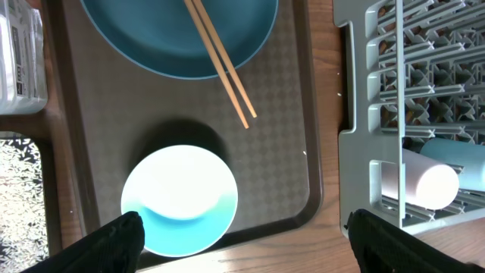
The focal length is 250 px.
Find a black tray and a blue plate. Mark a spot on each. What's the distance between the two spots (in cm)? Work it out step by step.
Black tray: pixel (139, 111), depth: about 28.6 cm
Blue plate: pixel (147, 26), depth: about 28.0 cm
Difference in the image plane: about 9.7 cm
Depth difference = 28.6 - 28.0 = 0.6 cm
Distance = sqrt(difference in the image plane^2 + depth difference^2) = sqrt(9.7^2 + 0.6^2) = 9.7 cm
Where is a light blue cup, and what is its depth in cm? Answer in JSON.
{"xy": [457, 152], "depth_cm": 34.8}
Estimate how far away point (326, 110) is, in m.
0.36
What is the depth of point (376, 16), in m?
0.30
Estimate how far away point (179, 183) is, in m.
0.30
